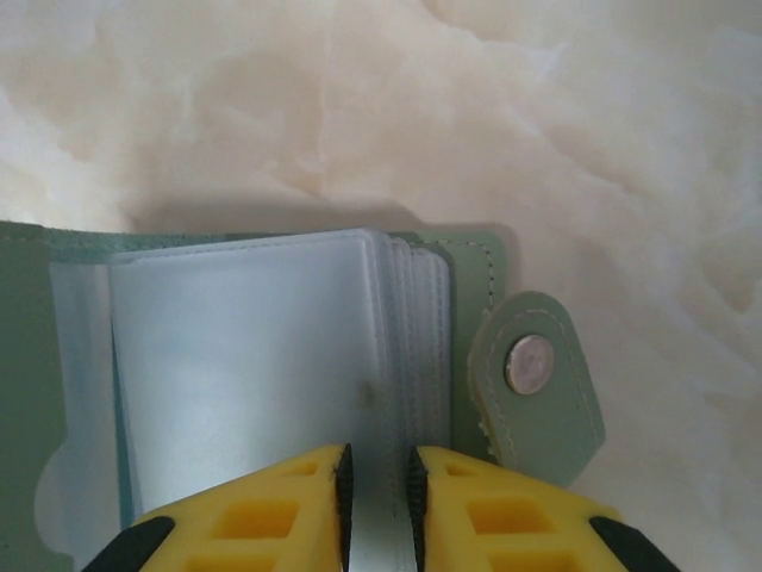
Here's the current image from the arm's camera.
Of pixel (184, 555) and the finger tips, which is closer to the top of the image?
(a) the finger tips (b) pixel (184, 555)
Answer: a
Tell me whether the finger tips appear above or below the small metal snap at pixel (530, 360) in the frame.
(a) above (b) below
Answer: b
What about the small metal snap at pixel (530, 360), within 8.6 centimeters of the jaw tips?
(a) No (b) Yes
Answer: b
